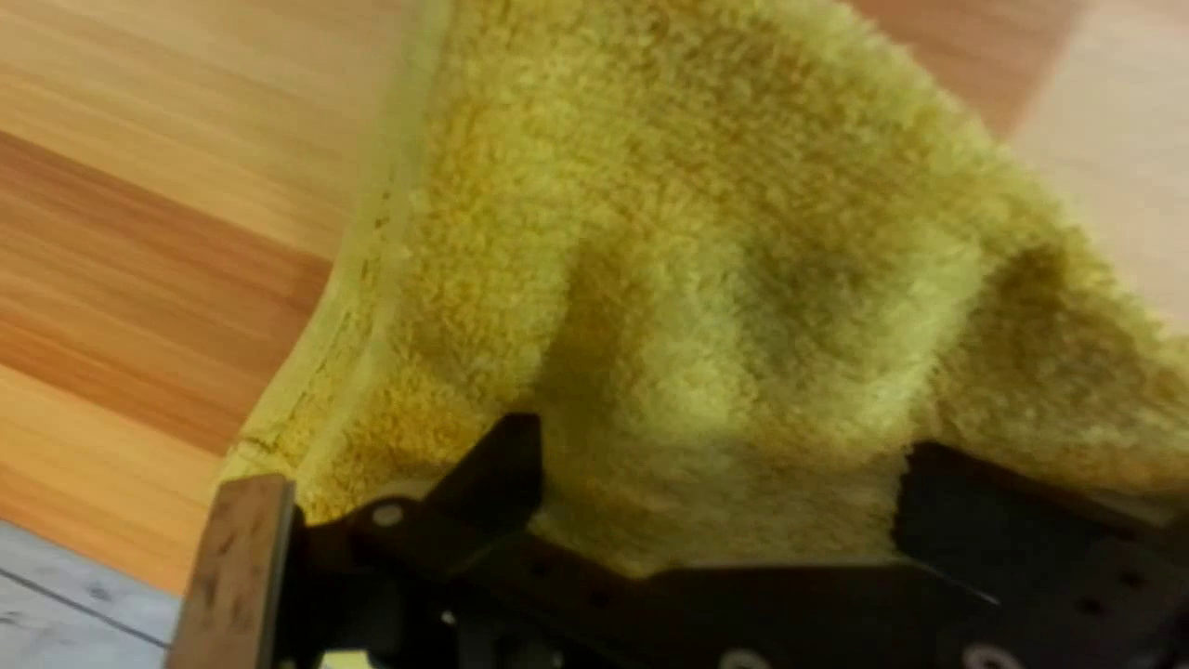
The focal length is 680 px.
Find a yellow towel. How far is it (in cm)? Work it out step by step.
Pixel: (708, 249)
Edge pixels: (328, 286), (1116, 286)
Apparent size = 1116 - 328 = 788 px
Actual size ≈ 14.2 cm
Depth = focal length × actual size / apparent size = 680 × 14.2 / 788 = 12.3 cm
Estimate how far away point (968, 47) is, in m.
0.109
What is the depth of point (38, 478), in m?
0.183
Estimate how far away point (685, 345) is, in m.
0.127
